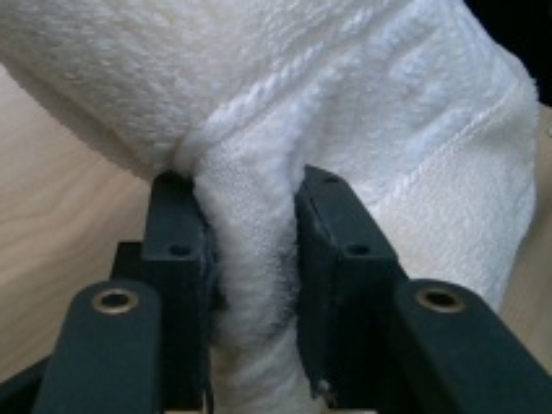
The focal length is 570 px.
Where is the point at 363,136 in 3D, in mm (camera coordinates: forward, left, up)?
(115, -17, 14)

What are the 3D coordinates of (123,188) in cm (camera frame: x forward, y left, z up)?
(29.5, 8.2, 1.0)

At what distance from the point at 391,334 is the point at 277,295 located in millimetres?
23

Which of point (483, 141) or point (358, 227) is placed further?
point (483, 141)

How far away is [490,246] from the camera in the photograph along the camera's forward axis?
0.444 feet

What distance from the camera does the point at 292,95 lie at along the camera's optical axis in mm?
96

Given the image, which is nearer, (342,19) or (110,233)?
(342,19)

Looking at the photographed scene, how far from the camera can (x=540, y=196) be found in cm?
38.8

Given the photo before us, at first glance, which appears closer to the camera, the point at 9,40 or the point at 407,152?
the point at 9,40

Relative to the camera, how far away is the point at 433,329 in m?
0.068

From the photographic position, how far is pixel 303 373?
9.4cm

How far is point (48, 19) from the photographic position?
75 mm

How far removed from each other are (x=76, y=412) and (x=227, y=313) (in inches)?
1.58

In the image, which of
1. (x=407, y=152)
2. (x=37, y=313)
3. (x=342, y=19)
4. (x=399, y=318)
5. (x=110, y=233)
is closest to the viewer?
(x=399, y=318)

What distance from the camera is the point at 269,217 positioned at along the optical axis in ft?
0.298

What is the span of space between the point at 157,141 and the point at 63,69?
0.018m

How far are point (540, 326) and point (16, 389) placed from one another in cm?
30.2

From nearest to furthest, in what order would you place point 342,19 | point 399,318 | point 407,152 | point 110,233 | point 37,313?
1. point 399,318
2. point 342,19
3. point 407,152
4. point 37,313
5. point 110,233

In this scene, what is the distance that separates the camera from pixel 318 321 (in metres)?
0.083

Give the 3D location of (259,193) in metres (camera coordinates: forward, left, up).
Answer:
(0.090, 0.003, 0.002)

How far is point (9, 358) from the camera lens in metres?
0.220

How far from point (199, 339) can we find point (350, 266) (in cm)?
2.3
